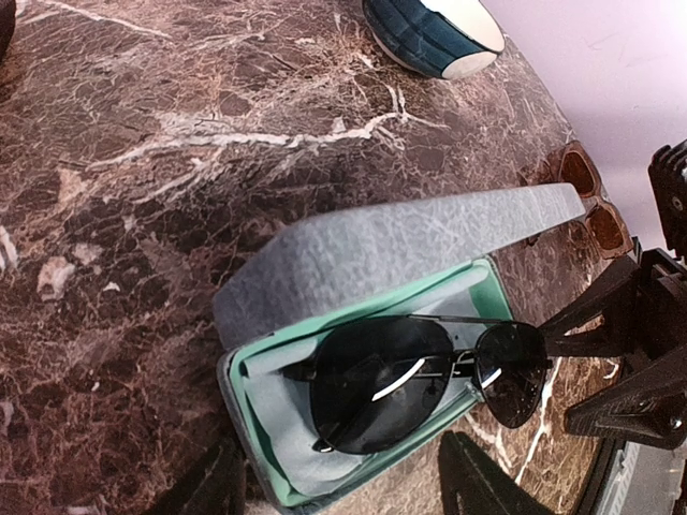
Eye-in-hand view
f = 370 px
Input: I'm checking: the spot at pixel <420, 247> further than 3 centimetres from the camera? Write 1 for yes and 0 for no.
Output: 1
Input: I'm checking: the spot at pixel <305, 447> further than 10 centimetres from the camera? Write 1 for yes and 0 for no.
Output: 1
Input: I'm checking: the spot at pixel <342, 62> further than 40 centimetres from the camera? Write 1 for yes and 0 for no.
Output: 0
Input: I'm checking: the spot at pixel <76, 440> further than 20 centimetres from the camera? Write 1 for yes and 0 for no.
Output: 0
